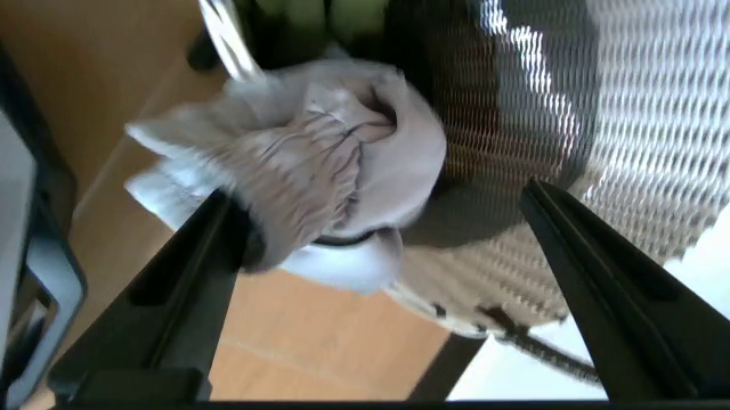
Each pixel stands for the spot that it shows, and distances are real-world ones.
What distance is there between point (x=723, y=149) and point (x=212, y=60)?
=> Approximately 604 mm.
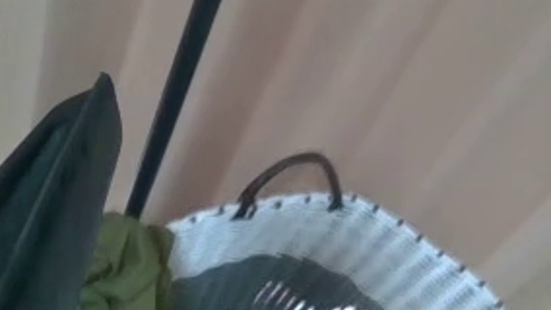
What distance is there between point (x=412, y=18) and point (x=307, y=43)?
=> Approximately 139 mm.
